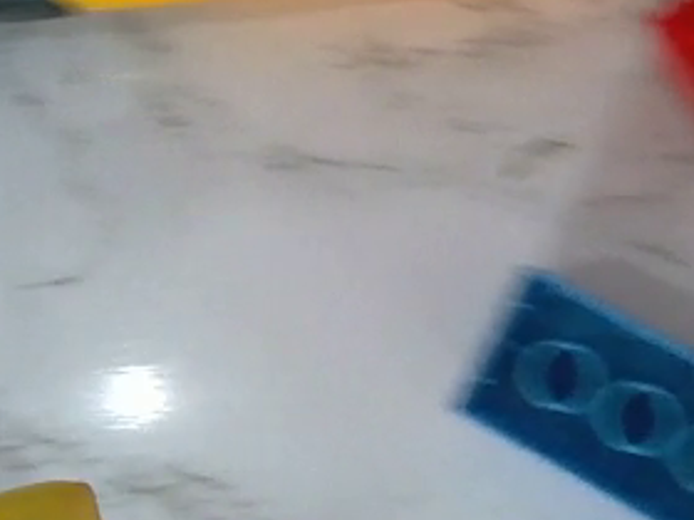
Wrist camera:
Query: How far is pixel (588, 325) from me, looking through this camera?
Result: Close to 18.4 centimeters.
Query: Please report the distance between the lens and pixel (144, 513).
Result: Approximately 23.4 centimeters.
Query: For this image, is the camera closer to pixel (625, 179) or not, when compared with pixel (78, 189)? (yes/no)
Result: yes
